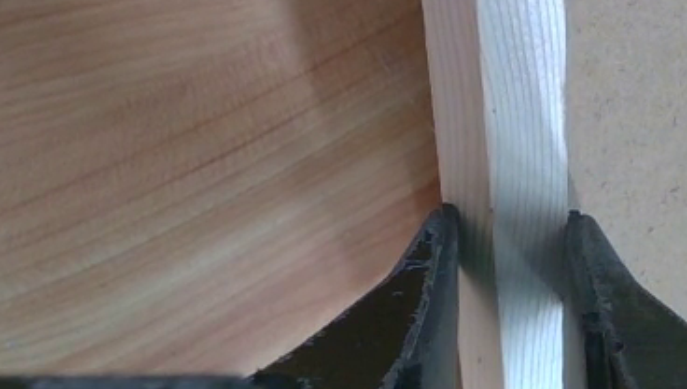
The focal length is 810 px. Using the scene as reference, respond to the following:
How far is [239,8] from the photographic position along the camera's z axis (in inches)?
5.76

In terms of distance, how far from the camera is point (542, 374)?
0.510 ft

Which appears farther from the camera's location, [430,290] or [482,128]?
[482,128]

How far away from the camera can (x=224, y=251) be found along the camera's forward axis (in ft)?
0.536

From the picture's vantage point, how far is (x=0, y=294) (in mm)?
153

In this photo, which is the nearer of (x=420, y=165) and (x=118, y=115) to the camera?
(x=118, y=115)

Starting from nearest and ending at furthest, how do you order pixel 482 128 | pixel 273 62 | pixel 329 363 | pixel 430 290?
pixel 329 363 → pixel 430 290 → pixel 482 128 → pixel 273 62

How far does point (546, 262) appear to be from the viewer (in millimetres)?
145

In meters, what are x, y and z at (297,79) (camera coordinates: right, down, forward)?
(-0.008, -0.021, 0.155)

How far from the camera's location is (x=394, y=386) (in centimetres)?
7.7

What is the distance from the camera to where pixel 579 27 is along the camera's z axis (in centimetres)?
15.0

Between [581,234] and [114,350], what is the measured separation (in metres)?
0.090

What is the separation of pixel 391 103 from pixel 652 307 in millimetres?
80

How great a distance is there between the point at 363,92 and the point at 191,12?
0.115 ft

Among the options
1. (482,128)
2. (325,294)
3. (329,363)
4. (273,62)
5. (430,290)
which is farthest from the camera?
(325,294)

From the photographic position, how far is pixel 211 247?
0.162 metres

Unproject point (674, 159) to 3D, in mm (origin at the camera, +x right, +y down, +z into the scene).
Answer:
(74, -7, 172)

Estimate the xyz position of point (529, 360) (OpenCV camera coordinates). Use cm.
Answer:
(3.5, 3.2, 15.3)

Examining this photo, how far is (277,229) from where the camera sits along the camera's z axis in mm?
165

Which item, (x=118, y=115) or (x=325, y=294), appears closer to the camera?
(x=118, y=115)

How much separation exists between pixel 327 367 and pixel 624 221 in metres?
0.112

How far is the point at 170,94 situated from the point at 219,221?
0.026 meters

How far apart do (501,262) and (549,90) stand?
0.032m
